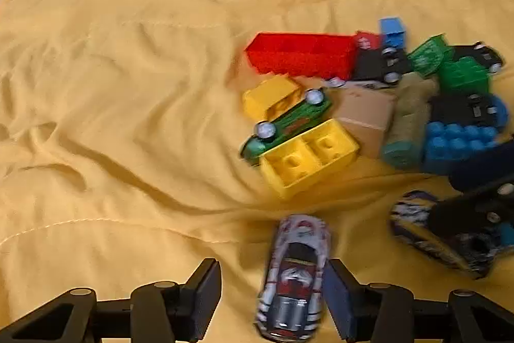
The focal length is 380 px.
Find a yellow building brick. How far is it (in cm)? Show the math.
Pixel: (307, 158)
Endpoints: (267, 181), (354, 137)
Size in the image = sqrt((354 - 267)**2 + (181 - 137)**2) = 97 px
Actual size ~ 5.6 cm
Distance from the camera = focal length * actual size / size in the image = 380 * 5.6 / 97 = 21.9 cm
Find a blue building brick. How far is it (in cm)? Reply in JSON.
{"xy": [458, 145], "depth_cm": 20.4}
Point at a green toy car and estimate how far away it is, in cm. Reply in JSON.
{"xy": [287, 125], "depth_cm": 21.4}
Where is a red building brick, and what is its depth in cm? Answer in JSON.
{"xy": [302, 56], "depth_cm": 23.9}
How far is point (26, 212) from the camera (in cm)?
20.1
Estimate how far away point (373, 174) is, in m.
0.22
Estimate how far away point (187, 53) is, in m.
0.28
